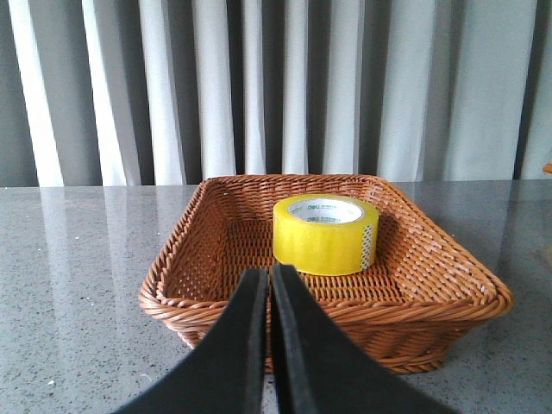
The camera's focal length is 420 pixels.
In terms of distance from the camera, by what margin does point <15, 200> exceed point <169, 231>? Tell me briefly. Close to 13.7 centimetres.
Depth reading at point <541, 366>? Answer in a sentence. Its depth is about 30.4 centimetres.
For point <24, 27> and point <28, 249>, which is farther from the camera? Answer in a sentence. Point <24, 27> is more distant.
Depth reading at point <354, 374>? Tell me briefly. 6.6 centimetres or so.
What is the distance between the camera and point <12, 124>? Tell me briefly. Depth: 79.4 centimetres.
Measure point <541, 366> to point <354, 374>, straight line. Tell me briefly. Best guess: 31.3 centimetres.
